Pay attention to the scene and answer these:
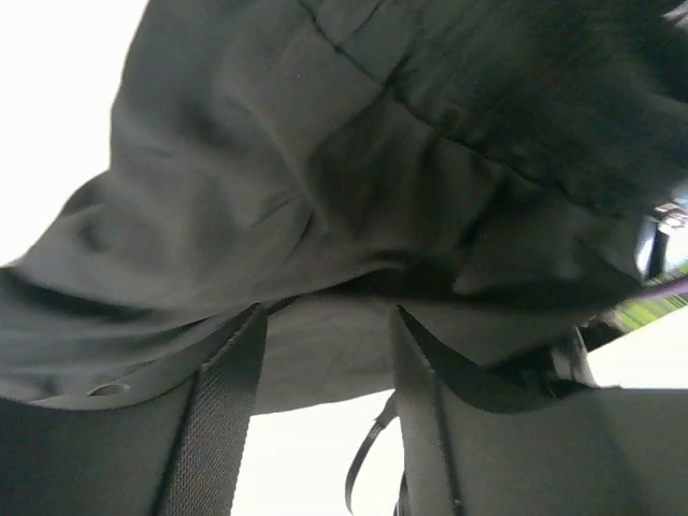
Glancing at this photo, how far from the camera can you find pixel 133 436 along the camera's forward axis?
5.5 cm

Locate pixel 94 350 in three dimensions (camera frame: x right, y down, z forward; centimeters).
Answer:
(-13.7, 4.7, 22.8)

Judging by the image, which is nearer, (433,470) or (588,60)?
(433,470)

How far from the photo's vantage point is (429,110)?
0.498 feet

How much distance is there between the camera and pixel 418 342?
0.105 metres

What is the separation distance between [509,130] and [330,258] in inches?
3.41

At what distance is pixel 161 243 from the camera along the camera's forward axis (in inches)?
6.86

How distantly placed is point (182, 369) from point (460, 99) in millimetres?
126

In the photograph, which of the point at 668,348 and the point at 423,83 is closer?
the point at 423,83

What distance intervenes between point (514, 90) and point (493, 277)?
84 mm

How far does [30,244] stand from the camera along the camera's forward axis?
9.20 inches

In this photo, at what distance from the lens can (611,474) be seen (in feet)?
0.102

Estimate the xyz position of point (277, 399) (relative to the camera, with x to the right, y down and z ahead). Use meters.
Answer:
(-0.041, 0.083, 0.259)

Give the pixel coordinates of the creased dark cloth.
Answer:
(355, 161)

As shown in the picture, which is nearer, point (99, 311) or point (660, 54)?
point (660, 54)

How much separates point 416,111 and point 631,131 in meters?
0.077

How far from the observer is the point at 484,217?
0.173 metres

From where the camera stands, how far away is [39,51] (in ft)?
0.520
